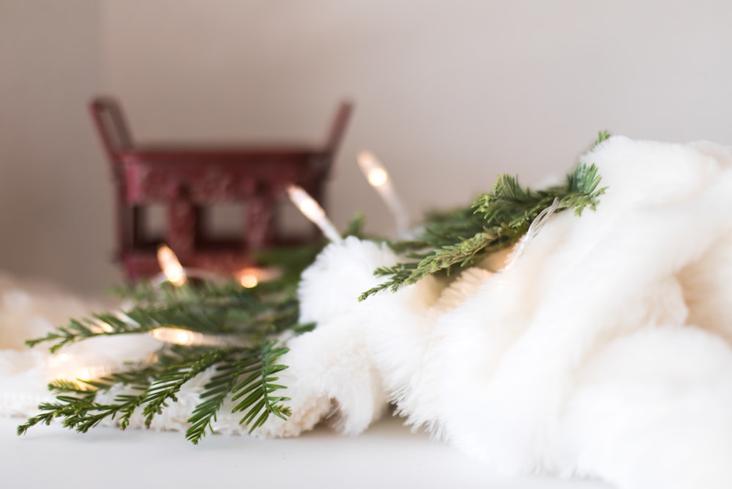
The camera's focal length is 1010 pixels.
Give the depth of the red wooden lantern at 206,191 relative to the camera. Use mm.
approximately 878 mm
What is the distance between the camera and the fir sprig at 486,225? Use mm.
approximately 598 mm
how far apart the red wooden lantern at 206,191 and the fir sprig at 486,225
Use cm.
approximately 35.1 cm
